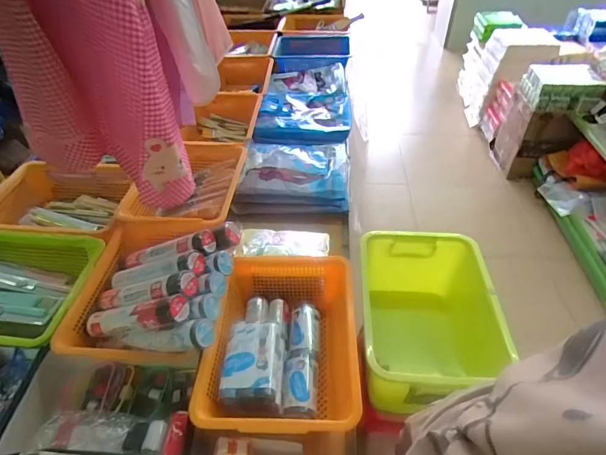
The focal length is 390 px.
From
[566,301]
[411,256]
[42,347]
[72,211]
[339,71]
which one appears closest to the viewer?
[42,347]

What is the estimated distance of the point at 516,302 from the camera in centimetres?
179.3

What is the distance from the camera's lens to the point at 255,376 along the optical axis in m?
0.693

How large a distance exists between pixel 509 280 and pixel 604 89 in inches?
45.10

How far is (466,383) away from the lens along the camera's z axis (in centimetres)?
90.8

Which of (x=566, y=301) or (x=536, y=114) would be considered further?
(x=536, y=114)

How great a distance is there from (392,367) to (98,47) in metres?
1.409

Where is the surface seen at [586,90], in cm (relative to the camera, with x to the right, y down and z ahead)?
(148.3, -71.5, 205.5)

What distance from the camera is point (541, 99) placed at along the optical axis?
2073 millimetres

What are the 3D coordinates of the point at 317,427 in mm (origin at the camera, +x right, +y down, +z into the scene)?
(23, 321, 631)

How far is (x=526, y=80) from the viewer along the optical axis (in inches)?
84.02

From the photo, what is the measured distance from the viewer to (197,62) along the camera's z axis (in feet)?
2.836

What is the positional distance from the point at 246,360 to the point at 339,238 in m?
0.474

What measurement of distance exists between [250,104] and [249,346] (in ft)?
3.351

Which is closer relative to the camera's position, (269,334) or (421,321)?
(269,334)

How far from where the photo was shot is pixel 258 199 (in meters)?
1.131

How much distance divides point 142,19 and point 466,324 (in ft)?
4.539

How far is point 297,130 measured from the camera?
1.320 meters

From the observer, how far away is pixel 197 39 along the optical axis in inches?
34.42

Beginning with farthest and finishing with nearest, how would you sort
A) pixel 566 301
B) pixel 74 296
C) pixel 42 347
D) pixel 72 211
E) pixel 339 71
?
pixel 566 301
pixel 339 71
pixel 72 211
pixel 74 296
pixel 42 347

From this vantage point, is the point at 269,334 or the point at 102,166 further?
the point at 102,166

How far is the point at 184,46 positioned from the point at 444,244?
921mm

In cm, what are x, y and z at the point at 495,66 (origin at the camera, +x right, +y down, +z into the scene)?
(122.2, -102.1, 248.9)
